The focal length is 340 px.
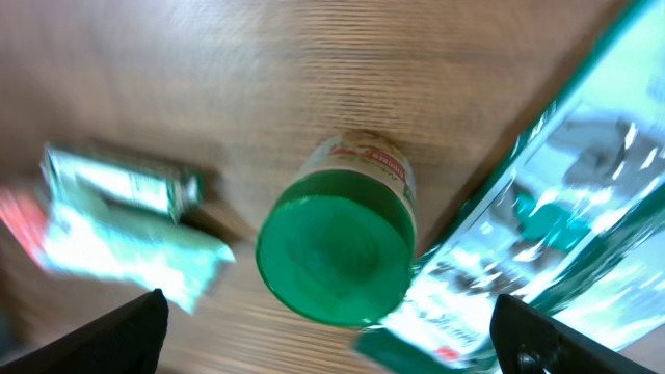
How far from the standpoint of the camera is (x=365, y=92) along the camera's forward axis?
7.35 inches

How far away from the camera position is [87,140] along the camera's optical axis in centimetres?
24.4

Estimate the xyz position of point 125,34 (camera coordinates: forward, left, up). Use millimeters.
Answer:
(203, 124, 92)

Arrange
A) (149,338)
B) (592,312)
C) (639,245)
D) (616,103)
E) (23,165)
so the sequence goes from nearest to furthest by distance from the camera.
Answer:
(149,338)
(616,103)
(639,245)
(592,312)
(23,165)

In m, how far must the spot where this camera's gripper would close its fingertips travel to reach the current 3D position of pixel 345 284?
0.026

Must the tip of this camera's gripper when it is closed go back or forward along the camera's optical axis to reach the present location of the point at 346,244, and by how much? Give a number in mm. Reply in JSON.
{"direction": "forward", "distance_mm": 22}

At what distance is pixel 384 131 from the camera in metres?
0.193

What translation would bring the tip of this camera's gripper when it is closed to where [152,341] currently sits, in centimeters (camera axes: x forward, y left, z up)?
(-0.8, 4.6, -0.6)

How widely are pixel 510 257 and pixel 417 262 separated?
5.7 cm

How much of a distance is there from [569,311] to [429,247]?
3.51 inches

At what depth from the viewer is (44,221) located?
0.248 m

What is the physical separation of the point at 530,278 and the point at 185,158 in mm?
230

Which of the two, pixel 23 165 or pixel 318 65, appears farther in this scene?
pixel 23 165

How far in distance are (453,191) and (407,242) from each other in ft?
0.311

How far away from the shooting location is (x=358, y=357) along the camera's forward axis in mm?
279

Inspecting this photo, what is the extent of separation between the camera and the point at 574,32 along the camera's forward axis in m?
0.154

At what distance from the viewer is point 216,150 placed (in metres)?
0.223

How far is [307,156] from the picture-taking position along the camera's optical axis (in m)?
0.210

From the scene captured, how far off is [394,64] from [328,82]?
0.121 ft

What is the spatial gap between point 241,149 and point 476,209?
147mm

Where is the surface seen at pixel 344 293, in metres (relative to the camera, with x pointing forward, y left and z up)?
(0.121, -0.005, -0.039)

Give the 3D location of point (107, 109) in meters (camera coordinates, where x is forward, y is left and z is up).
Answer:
(0.229, 0.152, 0.052)

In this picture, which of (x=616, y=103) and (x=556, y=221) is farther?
(x=556, y=221)

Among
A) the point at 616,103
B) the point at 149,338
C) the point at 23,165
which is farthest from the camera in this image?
the point at 23,165

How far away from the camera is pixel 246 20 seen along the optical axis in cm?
18.4

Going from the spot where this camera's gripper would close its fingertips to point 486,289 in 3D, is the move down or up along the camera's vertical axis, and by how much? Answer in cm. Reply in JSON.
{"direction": "down", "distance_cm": 2.8}

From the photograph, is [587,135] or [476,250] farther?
[476,250]
